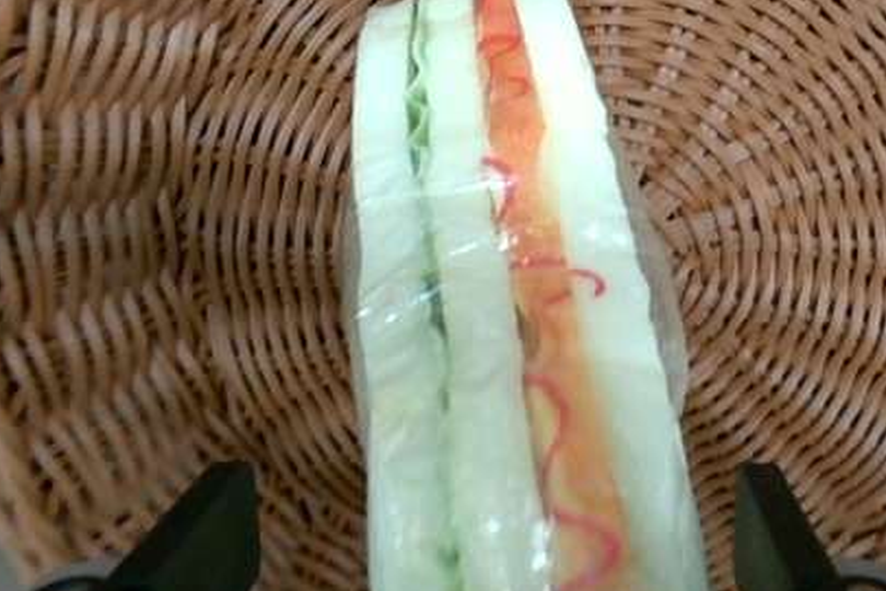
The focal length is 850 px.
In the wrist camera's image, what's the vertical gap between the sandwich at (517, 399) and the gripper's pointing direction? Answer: Up: 1.1 inches.
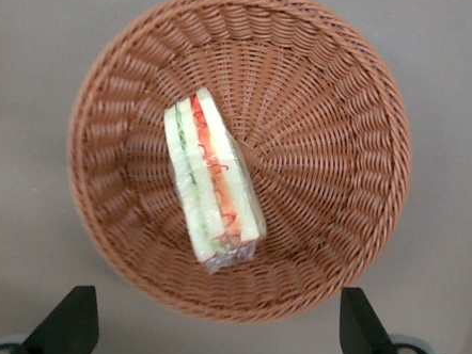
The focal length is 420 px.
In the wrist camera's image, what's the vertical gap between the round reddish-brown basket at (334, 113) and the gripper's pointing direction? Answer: Up: 2.3 inches.
